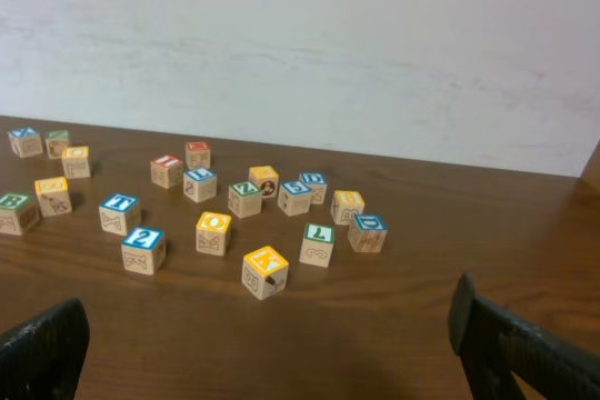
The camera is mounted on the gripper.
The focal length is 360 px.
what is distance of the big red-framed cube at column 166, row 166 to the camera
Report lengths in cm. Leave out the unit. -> 44.8
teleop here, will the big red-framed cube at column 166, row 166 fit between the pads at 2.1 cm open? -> nope
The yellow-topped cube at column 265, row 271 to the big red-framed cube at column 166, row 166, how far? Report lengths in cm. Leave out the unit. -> 21.5
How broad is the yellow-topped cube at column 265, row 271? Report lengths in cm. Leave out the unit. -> 4.5
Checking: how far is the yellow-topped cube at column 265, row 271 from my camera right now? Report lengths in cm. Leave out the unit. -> 30.5
